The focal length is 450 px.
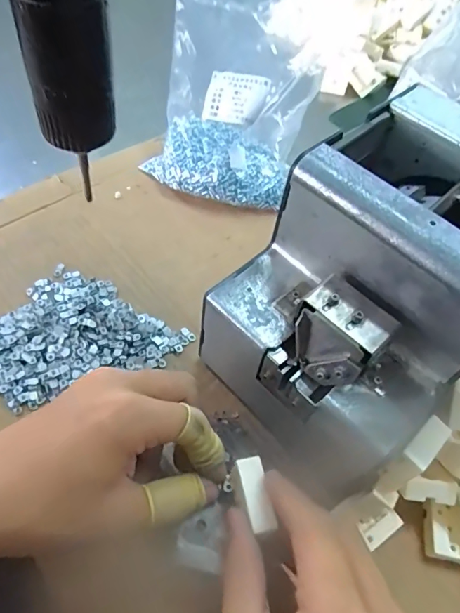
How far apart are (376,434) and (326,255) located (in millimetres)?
95

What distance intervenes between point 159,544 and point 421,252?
0.191m

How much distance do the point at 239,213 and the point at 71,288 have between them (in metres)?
0.156

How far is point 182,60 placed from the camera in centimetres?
38.0

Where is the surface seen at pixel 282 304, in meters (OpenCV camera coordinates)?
(0.029, -0.001, 0.254)

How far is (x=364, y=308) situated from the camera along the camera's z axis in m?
0.226

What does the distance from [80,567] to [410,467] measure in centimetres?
16.9

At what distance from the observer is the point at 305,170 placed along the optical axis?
226 millimetres

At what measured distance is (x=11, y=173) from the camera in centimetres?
40.9

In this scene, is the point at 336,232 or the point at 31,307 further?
the point at 31,307

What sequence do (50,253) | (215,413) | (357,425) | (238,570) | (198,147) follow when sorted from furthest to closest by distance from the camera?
1. (198,147)
2. (50,253)
3. (215,413)
4. (357,425)
5. (238,570)

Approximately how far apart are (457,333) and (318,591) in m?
0.125

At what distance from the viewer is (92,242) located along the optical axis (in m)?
0.365

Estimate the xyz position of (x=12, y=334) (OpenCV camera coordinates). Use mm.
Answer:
(-145, 19, 302)

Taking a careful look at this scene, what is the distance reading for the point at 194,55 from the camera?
0.373m

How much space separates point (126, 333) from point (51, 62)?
0.183 meters

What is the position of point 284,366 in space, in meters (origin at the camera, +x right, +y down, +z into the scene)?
(0.028, 0.031, 0.238)

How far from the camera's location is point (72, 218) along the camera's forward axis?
14.76 inches

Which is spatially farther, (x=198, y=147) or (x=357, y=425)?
(x=198, y=147)

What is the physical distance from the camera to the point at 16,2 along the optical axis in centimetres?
14.6

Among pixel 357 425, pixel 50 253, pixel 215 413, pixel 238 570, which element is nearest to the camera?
pixel 238 570

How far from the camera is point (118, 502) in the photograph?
0.205m

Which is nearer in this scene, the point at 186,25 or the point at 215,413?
the point at 215,413
